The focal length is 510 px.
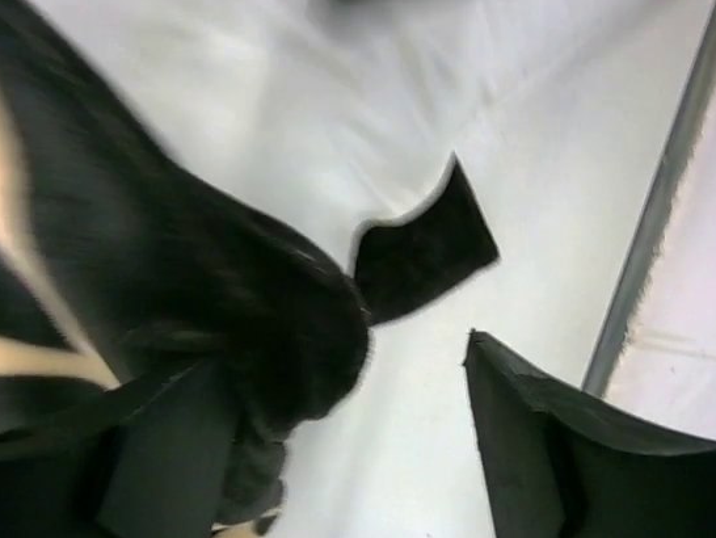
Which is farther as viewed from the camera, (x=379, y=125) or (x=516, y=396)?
(x=379, y=125)

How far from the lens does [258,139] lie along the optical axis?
0.29 m

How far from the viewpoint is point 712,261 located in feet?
1.31

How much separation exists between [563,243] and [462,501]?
0.20m

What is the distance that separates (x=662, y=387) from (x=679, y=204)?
14.5 centimetres

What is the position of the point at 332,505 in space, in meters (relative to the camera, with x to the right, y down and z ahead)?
(-0.017, 0.157, 0.339)

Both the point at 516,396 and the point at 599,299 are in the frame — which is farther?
the point at 599,299

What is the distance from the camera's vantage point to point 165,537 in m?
0.10

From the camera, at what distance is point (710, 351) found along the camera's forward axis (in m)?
0.41

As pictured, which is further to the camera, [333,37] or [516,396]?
[333,37]

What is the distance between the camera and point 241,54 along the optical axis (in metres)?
0.28

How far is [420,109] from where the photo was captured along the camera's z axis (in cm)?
31.2

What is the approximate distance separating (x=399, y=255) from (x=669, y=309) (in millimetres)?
230

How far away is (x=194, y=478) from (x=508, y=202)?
27.7 cm

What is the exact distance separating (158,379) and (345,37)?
9.54 inches

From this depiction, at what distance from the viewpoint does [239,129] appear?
0.29m

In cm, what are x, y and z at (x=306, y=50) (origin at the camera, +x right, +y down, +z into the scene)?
(-2.9, -11.9, 29.0)

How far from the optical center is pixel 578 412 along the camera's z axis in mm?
85

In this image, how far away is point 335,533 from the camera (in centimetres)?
34.2

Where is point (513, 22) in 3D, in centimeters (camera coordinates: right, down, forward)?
(9.4, -14.9, 31.9)

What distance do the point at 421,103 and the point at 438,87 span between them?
0.01 m
